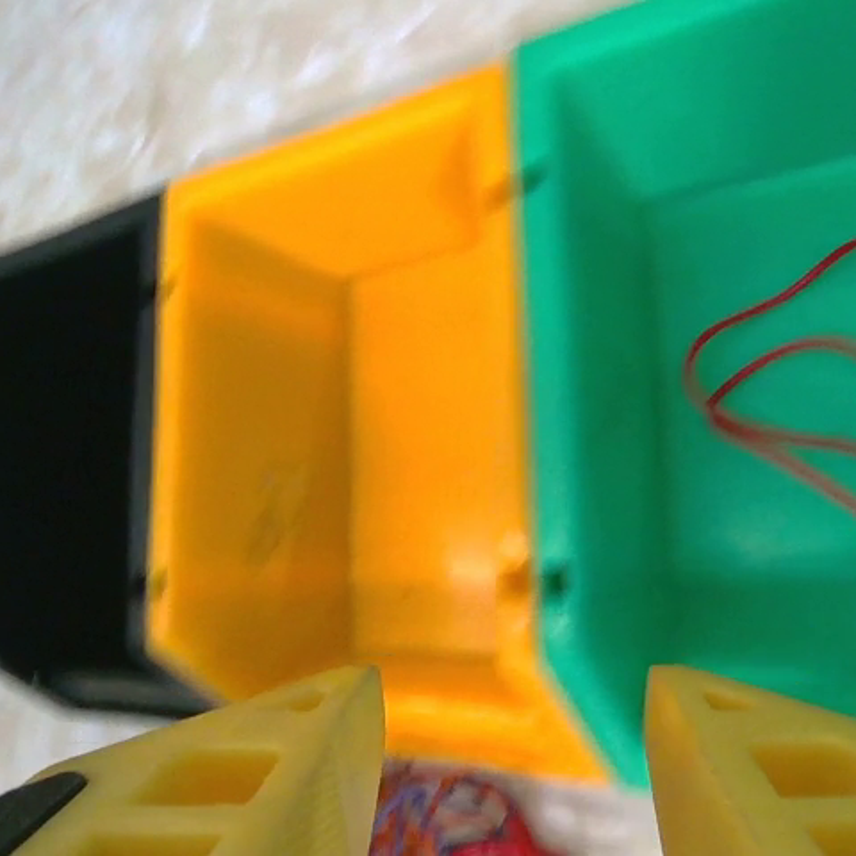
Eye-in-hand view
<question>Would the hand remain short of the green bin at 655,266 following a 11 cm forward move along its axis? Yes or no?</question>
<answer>Yes.</answer>
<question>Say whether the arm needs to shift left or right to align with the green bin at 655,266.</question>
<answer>Right.</answer>
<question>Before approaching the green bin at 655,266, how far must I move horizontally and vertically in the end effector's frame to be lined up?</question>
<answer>Right by 4.5 cm, up by 2.5 cm.</answer>
